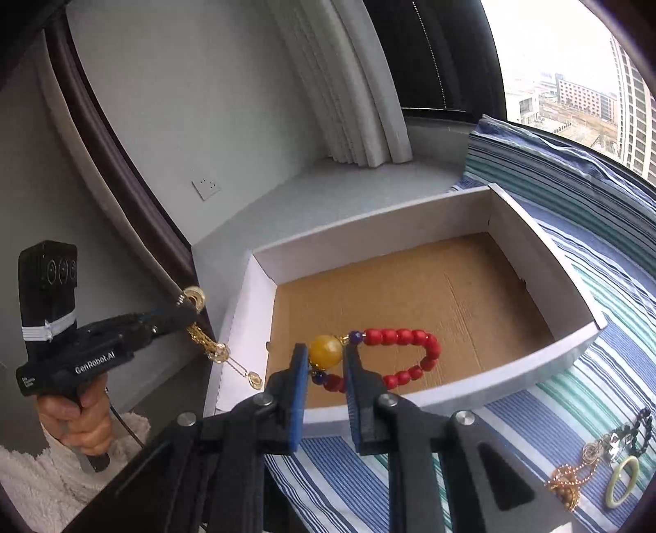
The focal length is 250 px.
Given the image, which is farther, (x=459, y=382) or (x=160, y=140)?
(x=160, y=140)

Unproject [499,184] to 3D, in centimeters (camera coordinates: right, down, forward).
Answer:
(43.7, -24.6, 48.3)

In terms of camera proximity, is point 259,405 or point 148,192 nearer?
point 259,405

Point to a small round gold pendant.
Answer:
(255,379)

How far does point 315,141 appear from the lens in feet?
2.969

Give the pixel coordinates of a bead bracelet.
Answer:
(410, 338)

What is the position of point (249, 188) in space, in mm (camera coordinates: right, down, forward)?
(-286, -356, 881)

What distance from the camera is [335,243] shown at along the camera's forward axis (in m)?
0.444

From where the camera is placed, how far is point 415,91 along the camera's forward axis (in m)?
0.651

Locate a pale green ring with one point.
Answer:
[623,480]

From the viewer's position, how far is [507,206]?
0.311 m

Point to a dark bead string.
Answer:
(642, 427)

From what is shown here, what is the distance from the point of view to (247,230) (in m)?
0.760

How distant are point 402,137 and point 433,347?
2.413 feet

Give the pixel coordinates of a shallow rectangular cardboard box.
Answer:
(545,263)

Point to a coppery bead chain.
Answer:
(568,484)

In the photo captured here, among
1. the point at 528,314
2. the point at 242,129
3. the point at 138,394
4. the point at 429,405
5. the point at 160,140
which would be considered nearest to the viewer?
the point at 429,405

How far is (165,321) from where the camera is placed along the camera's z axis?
0.170 meters

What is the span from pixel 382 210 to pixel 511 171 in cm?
38.8

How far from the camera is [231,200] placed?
34.11 inches

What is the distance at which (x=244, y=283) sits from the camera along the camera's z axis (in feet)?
1.321

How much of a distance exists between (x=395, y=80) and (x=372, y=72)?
0.731ft

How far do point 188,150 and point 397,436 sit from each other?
0.938 meters
